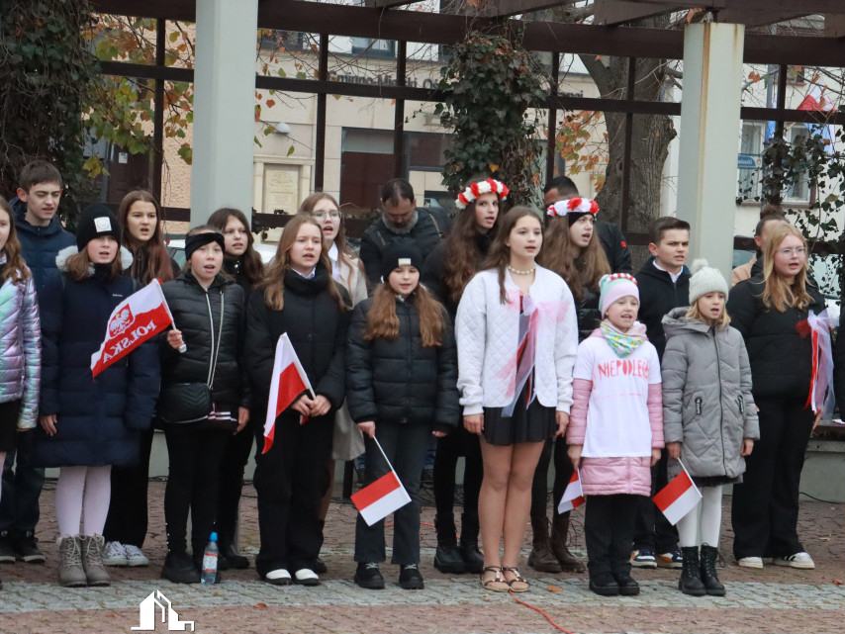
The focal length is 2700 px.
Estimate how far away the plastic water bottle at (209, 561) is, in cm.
1390.6
